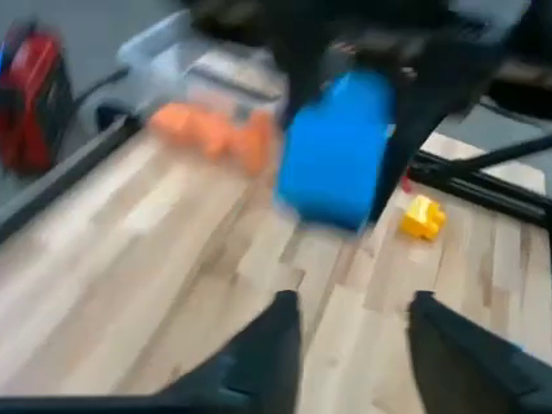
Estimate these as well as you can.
the yellow plastic block at (424, 219) to the blue block at (335, 135) straight line	21 inches
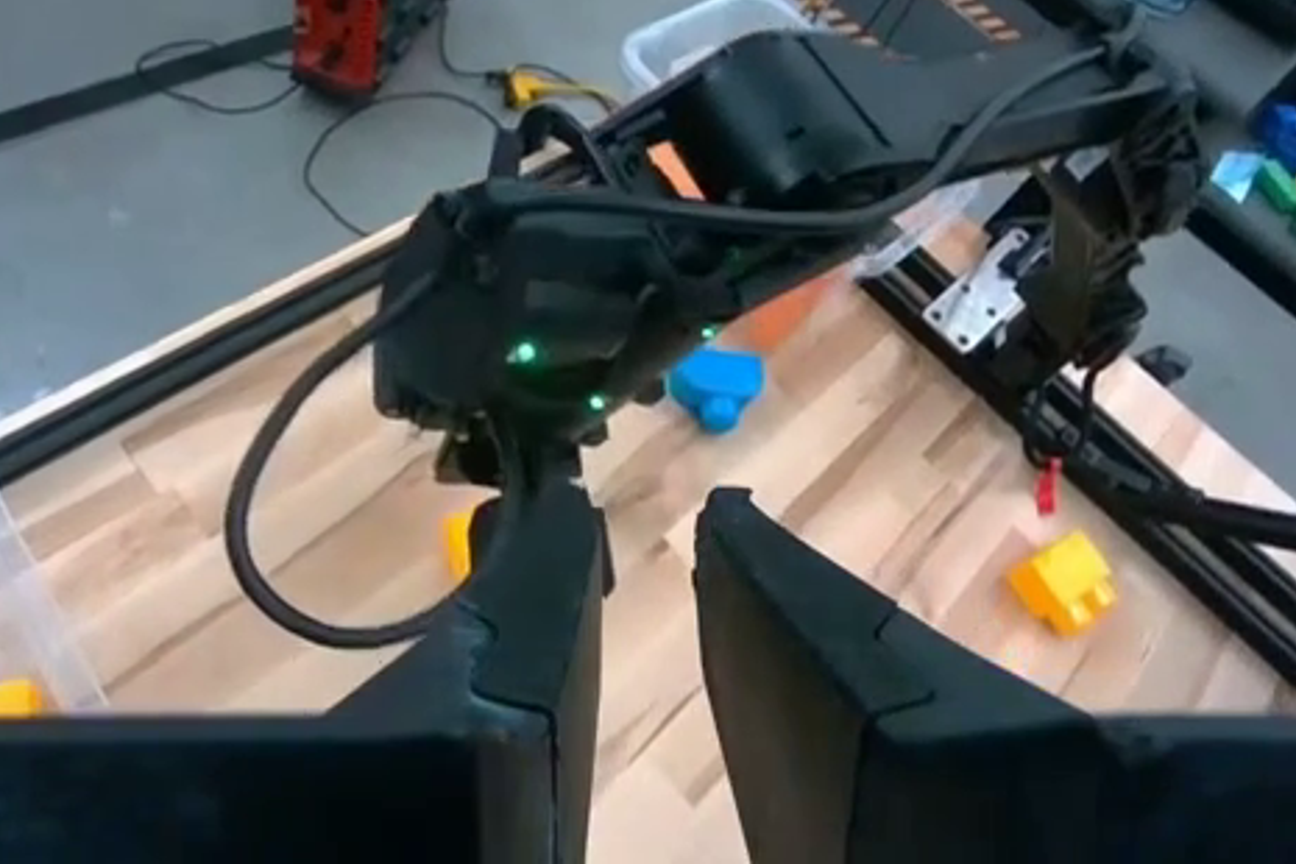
the blue block at (717, 377) to the yellow plastic block at (1066, 589) straight line	12 inches
